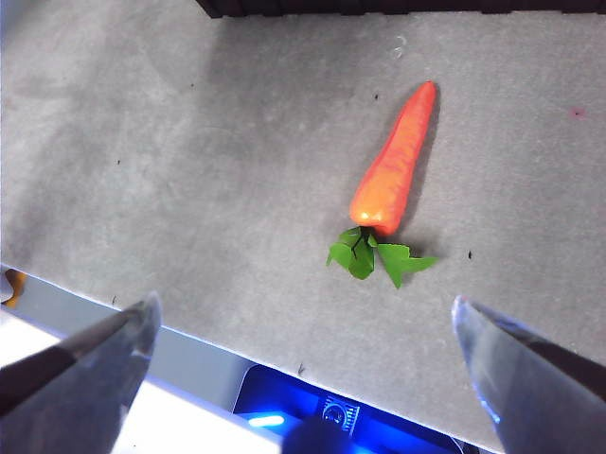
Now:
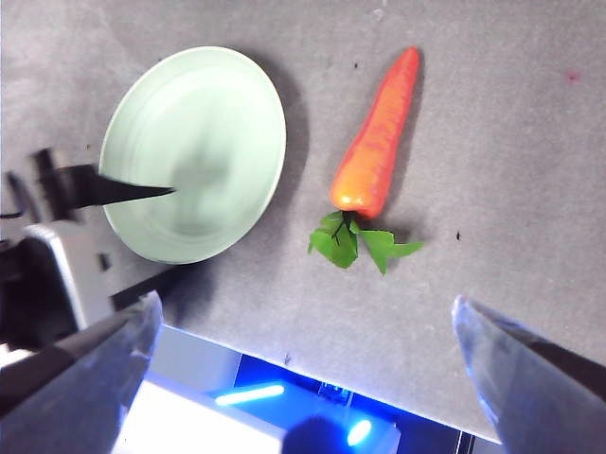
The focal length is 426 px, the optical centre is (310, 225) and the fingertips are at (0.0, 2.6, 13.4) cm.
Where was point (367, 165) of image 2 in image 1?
[386, 185]
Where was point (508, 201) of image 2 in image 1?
[518, 224]
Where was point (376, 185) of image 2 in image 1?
[394, 203]
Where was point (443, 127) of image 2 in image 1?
[457, 154]
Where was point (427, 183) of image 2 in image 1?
[441, 205]
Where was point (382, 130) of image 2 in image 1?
[400, 154]
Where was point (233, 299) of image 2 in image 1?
[250, 309]
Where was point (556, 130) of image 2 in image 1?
[562, 160]
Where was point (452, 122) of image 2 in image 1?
[465, 150]
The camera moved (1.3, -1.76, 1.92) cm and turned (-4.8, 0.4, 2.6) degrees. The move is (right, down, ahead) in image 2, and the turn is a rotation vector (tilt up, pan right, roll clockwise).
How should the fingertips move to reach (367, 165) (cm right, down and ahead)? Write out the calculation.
In image 1: (386, 185)
Lens distortion: small
Corrected for the turn = (386, 185) rotated by (4.8, -0.4, -2.6) degrees = (381, 145)
Disparity in y = 145 - 165 = -20 px
Pixels from centre = 145 - 225 = -80 px
Depth = (focal length * move down - pixels from centre * move ahead) / disparity = (426 * (-1.76) - (-80) * 1.92) / (-20) = (-749.76 - (-153.6)) / (-20) = -596.16 / (-20) = 29.8 cm
Right of the camera = (x - centre x) * depth / focal length = (367 - 310) * 29.8 / 426 = 4.0 cm
Down from the camera = (y - centre y) * depth / focal length = (165 - 225) * 29.8 / 426 = -4.2 cm
From the fingertips = (right, down, depth) - fingertips = (4.0, -4.2, 29.8) - (0.0, 2.6, 13.4) = (4.0, -6.8, 16.4) cm
Between the fingers? no
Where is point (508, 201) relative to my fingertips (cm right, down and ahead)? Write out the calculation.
In image 1: (518, 224)
Lens distortion: small
Corrected for the turn = (518, 224) rotated by (4.8, -0.4, -2.6) degrees = (514, 179)
Disparity in y = 179 - 201 = -22 px
Pixels from centre = 179 - 225 = -46 px
Depth = (focal length * move down - pixels from centre * move ahead) / disparity = (426 * (-1.76) - (-46) * 1.92) / (-22) = (-749.76 - (-88.32)) / (-22) = -661.44 / (-22) = 30.1 cm
Right of the camera = (x - centre x) * depth / focal length = (508 - 310) * 30.1 / 426 = 14.0 cm
Down from the camera = (y - centre y) * depth / focal length = (201 - 225) * 30.1 / 426 = -1.7 cm
From the fingertips = (right, down, depth) - fingertips = (14.0, -1.7, 30.1) - (0.0, 2.6, 13.4) = (14.0, -4.3, 16.7) cm
Between the fingers? no
